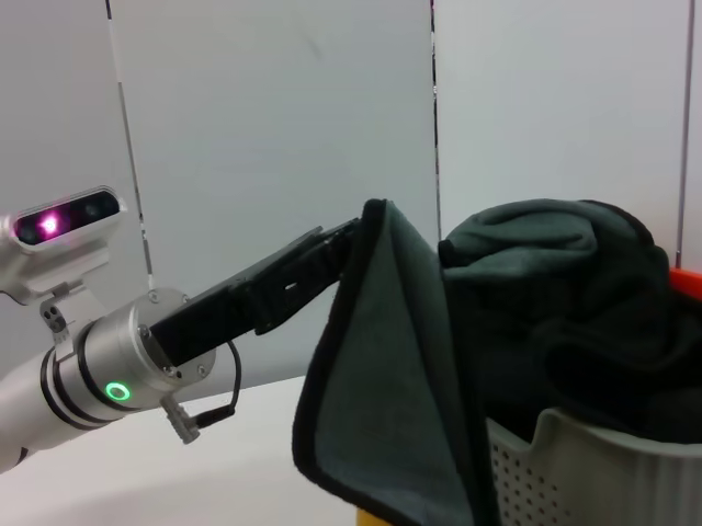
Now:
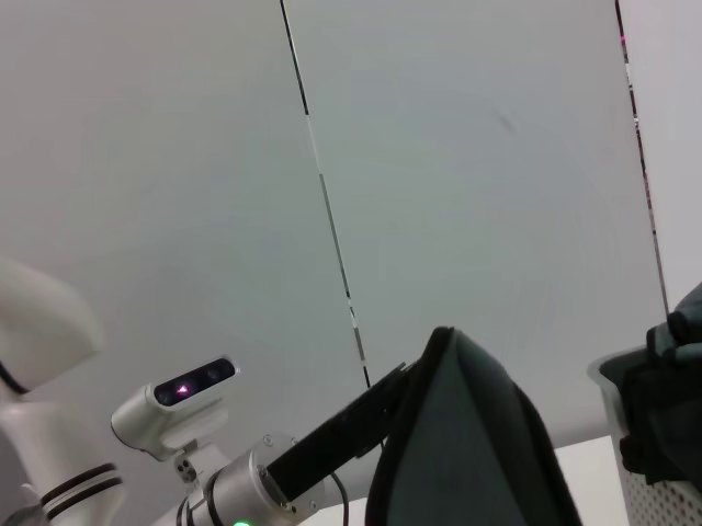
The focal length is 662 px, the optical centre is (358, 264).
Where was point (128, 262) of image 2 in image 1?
out of view
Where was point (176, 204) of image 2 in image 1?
out of view
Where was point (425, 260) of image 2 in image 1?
[224, 178]
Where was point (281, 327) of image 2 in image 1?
hidden
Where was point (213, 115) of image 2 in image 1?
out of view
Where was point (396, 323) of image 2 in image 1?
[188, 240]
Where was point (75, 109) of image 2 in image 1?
out of view
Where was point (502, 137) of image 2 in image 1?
[313, 65]
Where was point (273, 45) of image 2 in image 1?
out of view
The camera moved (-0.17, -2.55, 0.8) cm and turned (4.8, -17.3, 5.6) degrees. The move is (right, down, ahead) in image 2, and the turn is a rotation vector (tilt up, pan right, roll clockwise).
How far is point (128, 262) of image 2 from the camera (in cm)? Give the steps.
Match in image 1: out of view, so can't triangulate
Depth ≈ 77.2 cm
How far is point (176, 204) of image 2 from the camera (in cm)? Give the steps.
Match in image 1: out of view, so can't triangulate
Depth ≈ 77.1 cm
